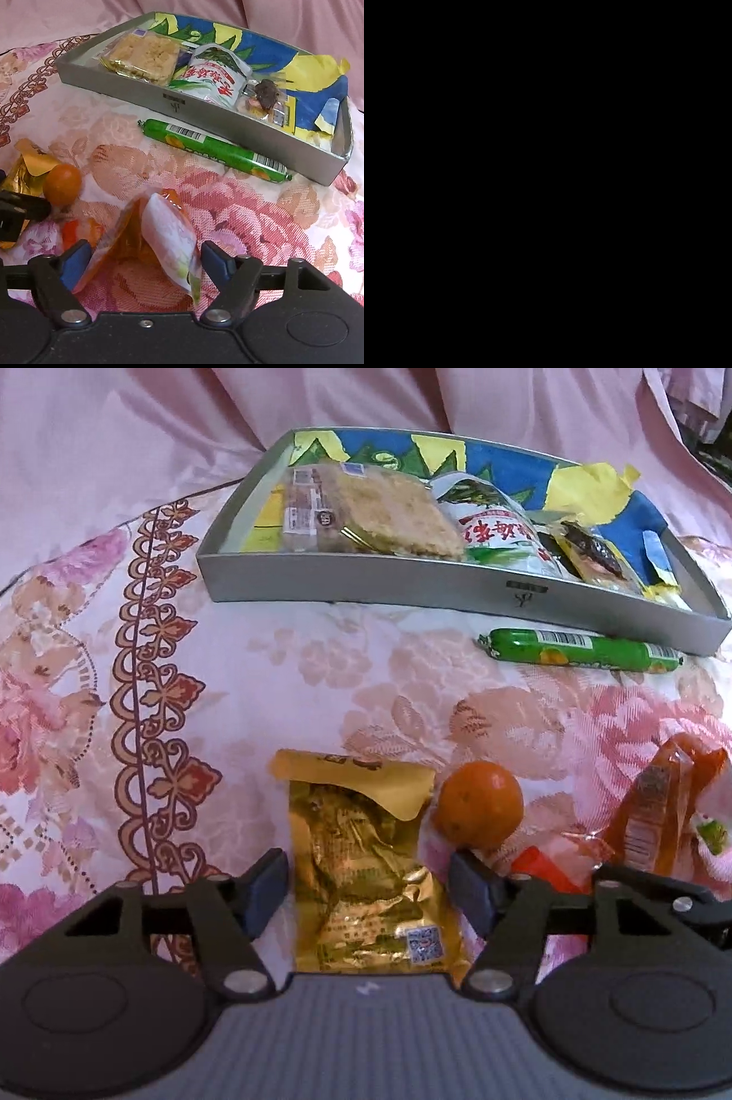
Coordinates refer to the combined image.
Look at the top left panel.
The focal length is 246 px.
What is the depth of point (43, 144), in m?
0.23
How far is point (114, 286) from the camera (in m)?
0.15
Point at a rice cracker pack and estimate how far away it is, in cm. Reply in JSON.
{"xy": [143, 55], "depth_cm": 25.4}
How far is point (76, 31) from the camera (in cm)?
39.6
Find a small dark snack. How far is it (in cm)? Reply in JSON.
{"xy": [268, 95], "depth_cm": 22.3}
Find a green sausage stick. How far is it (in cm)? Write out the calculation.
Location: (212, 151)
Endpoints: (211, 159), (218, 139)
Size in the image = √((218 − 211)² + (159 − 139)²) = 21 px
Real size ≈ 1.8 cm
Depth = focal length × real size / size in the image = 246 × 1.8 / 21 = 21.1 cm
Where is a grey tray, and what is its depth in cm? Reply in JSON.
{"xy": [127, 92], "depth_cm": 24.5}
